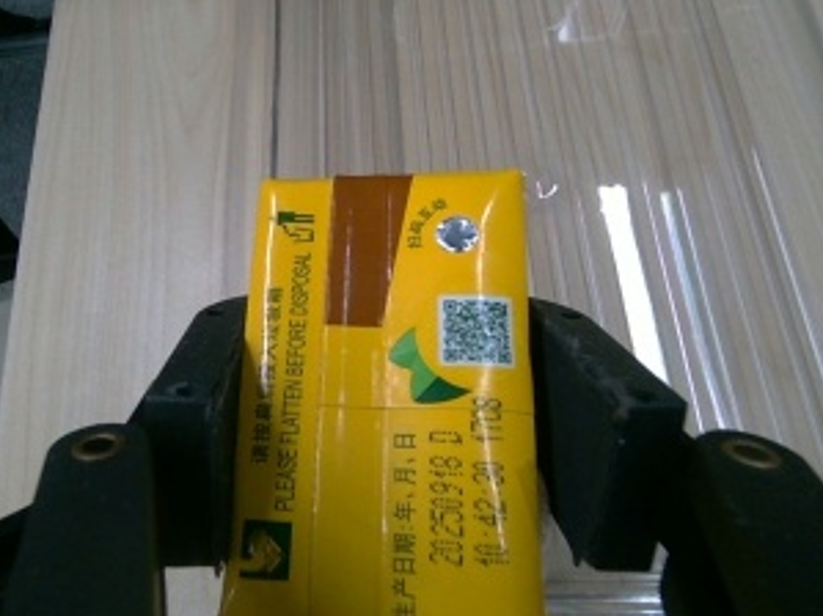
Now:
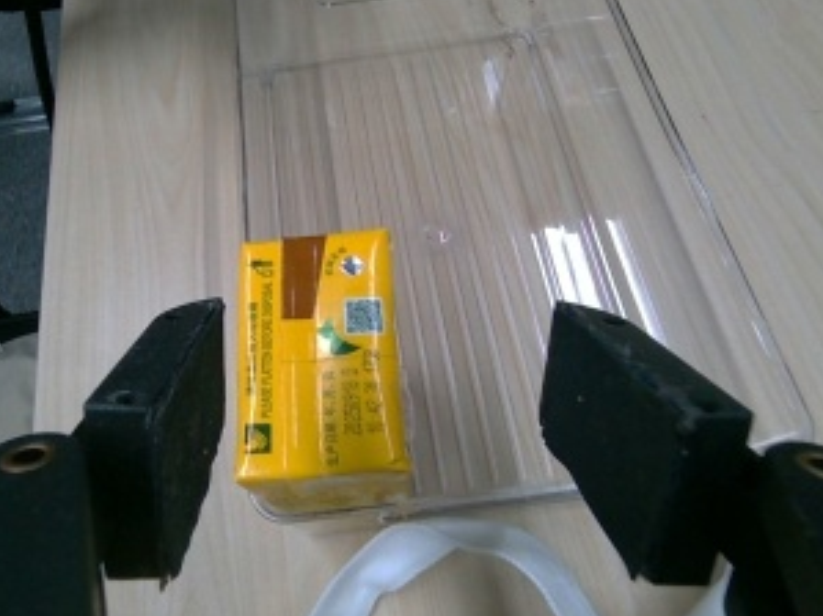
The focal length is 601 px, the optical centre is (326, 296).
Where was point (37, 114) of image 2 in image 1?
hidden
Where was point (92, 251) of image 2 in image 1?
[87, 182]
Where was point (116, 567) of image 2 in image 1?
on the gripper
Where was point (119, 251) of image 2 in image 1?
[121, 184]
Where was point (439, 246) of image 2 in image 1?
[535, 201]
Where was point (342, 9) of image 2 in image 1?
out of view
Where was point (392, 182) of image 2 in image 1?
[478, 112]
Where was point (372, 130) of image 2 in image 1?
[456, 42]
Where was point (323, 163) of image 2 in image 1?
[387, 82]
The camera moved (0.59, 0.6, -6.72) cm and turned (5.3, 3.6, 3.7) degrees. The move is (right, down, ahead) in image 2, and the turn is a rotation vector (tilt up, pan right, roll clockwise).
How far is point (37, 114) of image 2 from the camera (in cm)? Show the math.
Same point in image 1: hidden, so can't triangulate
Depth ≈ 120.1 cm
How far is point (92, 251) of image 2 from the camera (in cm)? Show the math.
Same point in image 1: (87, 182)
Lens distortion: small
Corrected for the turn = (87, 182) rotated by (-5.3, -3.6, -3.7) degrees = (40, 253)
Parallax in x = 40 - 92 = -52 px
Pixels from centre = 40 - 326 = -286 px
Depth = (focal length * move right - pixels from centre * move ahead) / parallax = (601 * 0.59 - (-286) * (-6.72)) / (-52) = (354.59 - 1921.92) / (-52) = -1567.33 / (-52) = 30.1 cm
